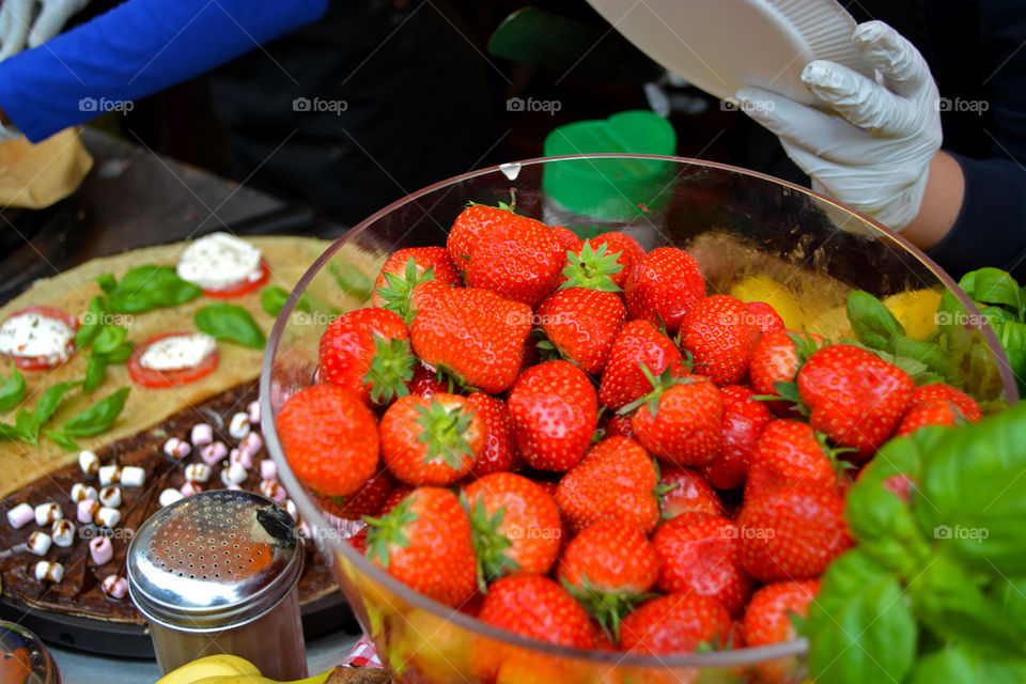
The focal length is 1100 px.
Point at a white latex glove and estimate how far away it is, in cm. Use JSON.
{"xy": [863, 126], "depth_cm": 63.4}
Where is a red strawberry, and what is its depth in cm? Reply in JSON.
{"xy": [472, 337], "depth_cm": 45.0}
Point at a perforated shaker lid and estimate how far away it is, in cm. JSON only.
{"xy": [213, 560], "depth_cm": 47.6}
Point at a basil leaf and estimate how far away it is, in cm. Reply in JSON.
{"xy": [151, 290], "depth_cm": 78.2}
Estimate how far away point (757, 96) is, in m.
0.606
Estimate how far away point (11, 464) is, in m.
0.673
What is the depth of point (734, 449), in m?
0.454
